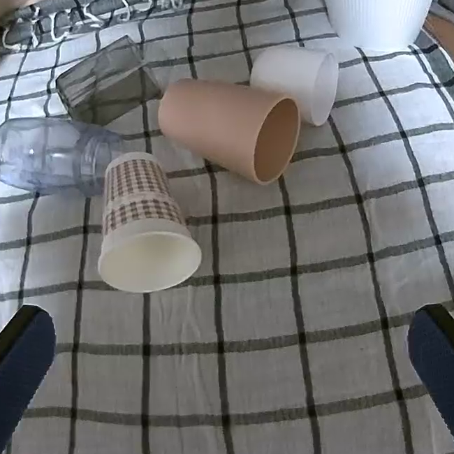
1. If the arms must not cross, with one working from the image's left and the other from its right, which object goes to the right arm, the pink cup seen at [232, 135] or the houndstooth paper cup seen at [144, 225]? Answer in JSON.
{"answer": "the pink cup"}
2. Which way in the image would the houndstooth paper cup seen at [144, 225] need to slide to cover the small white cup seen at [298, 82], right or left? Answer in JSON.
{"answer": "right"}
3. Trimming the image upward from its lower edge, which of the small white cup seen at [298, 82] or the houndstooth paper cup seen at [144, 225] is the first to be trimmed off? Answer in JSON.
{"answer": "the houndstooth paper cup"}
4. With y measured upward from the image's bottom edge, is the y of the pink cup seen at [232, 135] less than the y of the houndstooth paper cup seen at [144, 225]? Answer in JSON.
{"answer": "no"}
